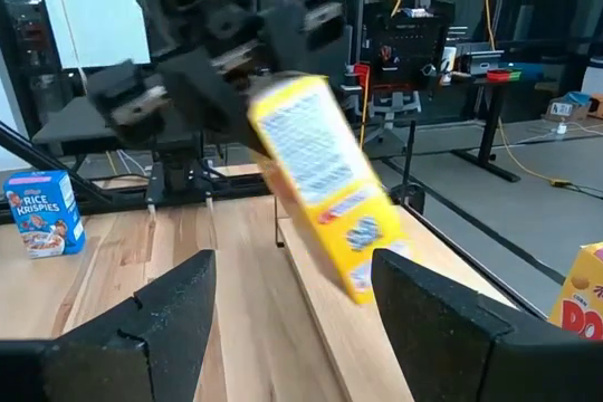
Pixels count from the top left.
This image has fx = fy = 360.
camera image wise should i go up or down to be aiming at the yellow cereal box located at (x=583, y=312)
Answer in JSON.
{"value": "down"}
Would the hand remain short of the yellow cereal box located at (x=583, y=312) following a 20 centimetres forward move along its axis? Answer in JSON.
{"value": false}
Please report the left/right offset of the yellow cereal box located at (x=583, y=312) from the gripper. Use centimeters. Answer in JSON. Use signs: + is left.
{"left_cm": -19.4}
